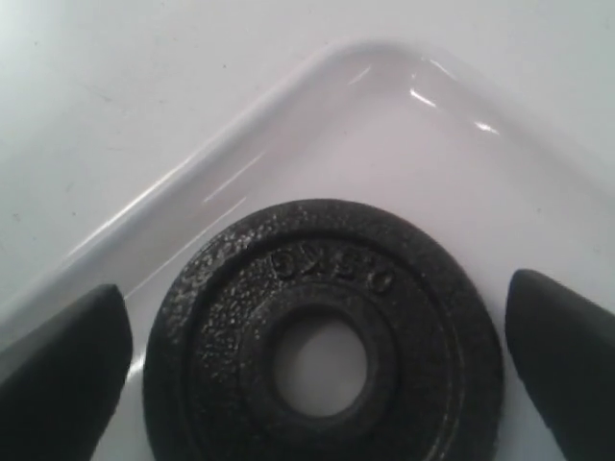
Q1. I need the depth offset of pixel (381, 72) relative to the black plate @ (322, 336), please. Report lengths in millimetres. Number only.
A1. 39

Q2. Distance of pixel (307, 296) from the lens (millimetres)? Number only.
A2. 130

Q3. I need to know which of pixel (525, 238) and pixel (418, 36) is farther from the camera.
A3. pixel (418, 36)

